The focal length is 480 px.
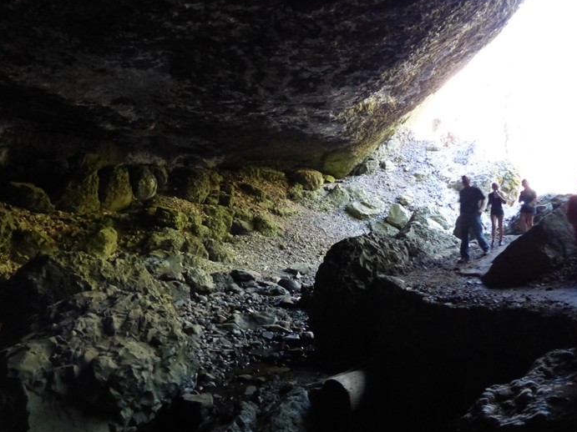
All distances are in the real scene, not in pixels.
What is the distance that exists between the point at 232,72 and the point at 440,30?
4.07m

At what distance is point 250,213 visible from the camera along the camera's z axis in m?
13.7

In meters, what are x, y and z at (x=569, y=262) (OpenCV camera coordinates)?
(3.47, 0.57, 5.87)

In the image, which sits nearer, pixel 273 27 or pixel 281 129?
pixel 273 27

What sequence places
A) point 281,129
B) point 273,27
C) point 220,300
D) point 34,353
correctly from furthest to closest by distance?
point 281,129, point 220,300, point 273,27, point 34,353

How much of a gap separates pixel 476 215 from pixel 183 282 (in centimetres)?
562

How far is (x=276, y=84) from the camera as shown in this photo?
999cm

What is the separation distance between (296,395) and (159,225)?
24.6 ft

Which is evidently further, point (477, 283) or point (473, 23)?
point (473, 23)

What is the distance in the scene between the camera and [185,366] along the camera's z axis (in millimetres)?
6194

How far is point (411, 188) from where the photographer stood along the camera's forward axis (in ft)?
60.7

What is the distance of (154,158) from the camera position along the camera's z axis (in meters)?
13.5

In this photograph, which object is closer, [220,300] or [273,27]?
[273,27]

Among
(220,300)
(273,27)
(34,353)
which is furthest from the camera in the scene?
(220,300)

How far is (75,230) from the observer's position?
10.9 m

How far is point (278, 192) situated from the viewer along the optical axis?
50.7 feet

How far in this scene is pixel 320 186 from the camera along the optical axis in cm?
1654

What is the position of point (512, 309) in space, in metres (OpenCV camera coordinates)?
(2.25, 0.94, 4.79)

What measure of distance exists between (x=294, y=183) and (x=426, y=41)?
7645mm

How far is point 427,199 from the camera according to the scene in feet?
59.3

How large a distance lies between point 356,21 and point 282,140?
6191 mm

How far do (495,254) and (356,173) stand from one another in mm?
10541

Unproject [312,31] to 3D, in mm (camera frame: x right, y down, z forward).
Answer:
(405, -3093, 7977)
